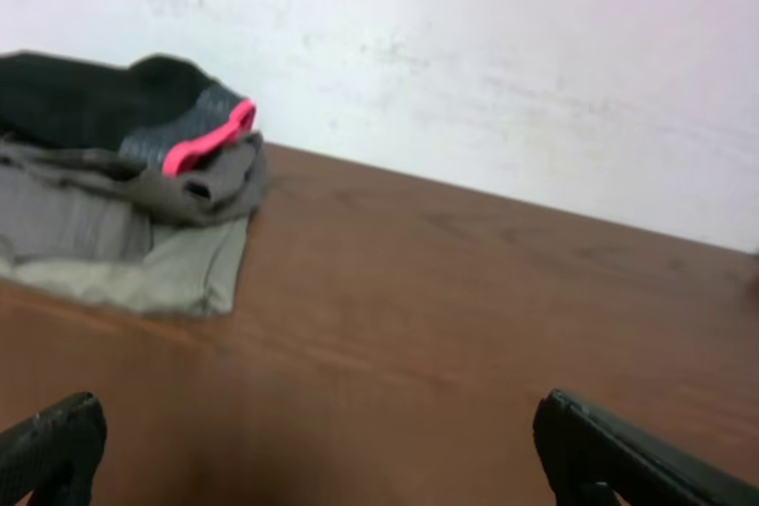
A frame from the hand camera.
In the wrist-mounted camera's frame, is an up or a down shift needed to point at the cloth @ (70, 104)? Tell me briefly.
Move the hand up.
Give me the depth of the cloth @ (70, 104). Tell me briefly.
Somewhere near 14.1 in.
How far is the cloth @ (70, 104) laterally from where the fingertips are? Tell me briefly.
About 7.8 in left.
